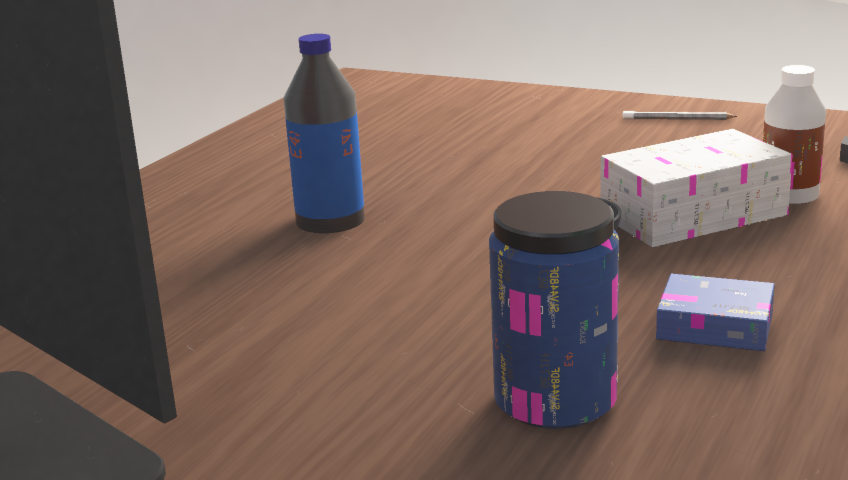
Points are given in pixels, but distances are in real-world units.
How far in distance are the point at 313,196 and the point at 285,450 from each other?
388 millimetres

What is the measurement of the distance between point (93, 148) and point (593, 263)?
0.35 m

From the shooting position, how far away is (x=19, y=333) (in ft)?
2.26

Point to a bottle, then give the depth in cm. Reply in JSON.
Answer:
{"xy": [323, 142], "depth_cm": 114.5}

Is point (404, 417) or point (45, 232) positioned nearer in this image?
point (45, 232)

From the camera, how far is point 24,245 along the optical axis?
64.6 cm

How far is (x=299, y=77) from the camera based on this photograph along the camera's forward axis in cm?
114.1

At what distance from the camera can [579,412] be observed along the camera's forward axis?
82.6cm

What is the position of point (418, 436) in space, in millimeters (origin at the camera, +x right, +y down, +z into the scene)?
(-4, 136, 836)

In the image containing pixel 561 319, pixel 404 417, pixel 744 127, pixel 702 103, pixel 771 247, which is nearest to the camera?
pixel 561 319

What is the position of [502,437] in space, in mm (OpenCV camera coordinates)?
(54, 135, 830)

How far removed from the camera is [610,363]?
83.0 centimetres

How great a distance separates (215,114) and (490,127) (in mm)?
2578

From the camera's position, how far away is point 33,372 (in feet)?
3.12

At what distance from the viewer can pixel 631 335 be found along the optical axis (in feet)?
3.13

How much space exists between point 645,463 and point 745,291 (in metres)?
0.22

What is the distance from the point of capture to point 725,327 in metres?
0.92

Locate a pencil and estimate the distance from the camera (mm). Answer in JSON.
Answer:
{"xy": [678, 115], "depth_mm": 1448}
